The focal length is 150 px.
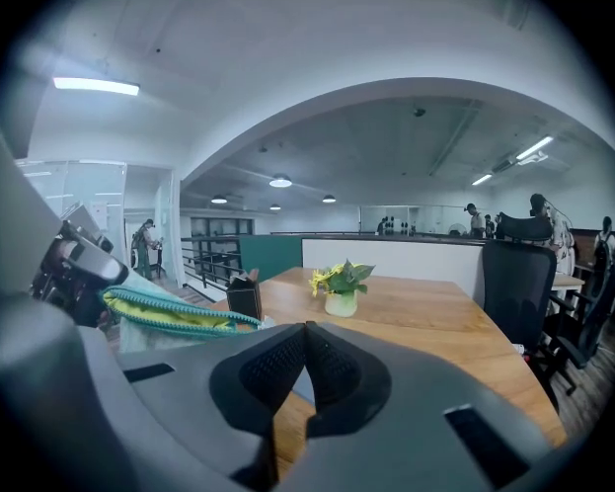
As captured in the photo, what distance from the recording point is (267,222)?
5.53 meters

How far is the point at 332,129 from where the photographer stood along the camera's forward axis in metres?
2.69

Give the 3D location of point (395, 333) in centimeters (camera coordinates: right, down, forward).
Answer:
(24.1, 23.8, 34.0)

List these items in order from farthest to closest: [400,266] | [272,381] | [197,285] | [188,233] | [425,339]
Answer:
[188,233] > [197,285] > [400,266] > [425,339] > [272,381]

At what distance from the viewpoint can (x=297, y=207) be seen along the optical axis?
18.482 feet

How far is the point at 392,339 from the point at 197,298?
2710 millimetres

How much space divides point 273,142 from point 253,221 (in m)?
3.03

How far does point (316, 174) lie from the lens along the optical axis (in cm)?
454.6

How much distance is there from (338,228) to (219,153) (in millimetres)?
4795

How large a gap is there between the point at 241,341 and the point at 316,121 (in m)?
3.47

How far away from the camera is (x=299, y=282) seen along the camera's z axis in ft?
2.54

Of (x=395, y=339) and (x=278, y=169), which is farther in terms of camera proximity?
(x=278, y=169)

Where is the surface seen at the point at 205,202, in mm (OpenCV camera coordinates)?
(-3221, -1407, 4110)

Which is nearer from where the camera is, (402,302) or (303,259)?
(402,302)

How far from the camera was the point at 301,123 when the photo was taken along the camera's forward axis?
251.4cm

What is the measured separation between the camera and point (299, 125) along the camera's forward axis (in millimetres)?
2559

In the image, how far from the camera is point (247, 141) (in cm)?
155.2

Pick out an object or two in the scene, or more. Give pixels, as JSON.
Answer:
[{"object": "pouch", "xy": [167, 314]}]
